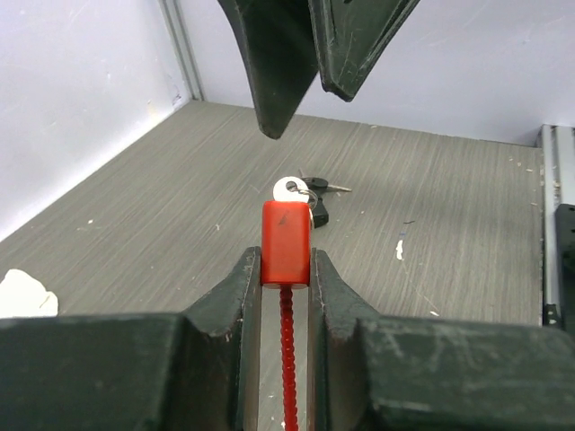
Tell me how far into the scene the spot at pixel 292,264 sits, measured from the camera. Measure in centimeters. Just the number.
12.3

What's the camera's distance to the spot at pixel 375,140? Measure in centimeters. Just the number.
61.3

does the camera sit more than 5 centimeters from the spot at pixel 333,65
yes

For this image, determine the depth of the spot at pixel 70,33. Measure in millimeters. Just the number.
583

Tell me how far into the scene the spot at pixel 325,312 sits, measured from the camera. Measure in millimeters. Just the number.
83

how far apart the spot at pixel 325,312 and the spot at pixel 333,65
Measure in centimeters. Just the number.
9.1

